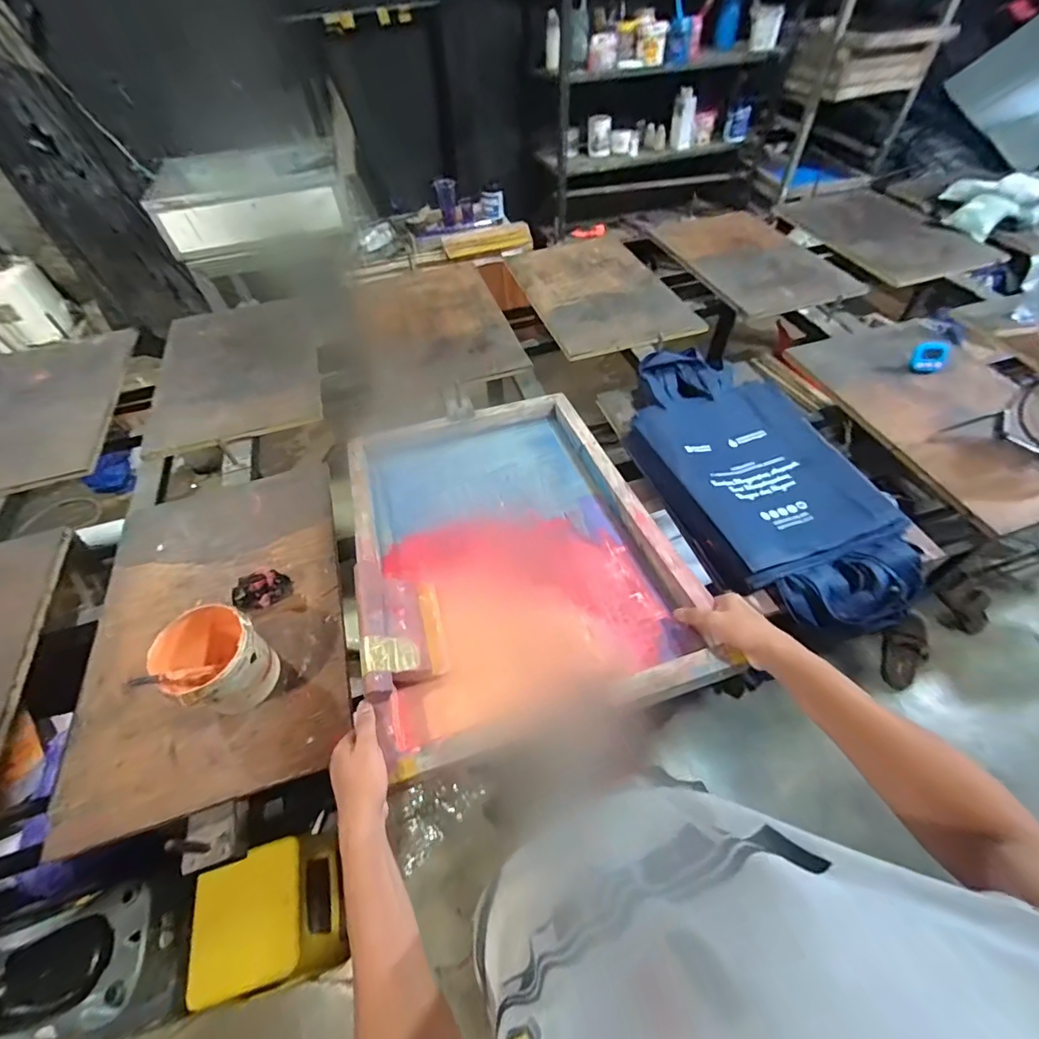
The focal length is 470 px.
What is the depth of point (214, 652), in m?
0.616
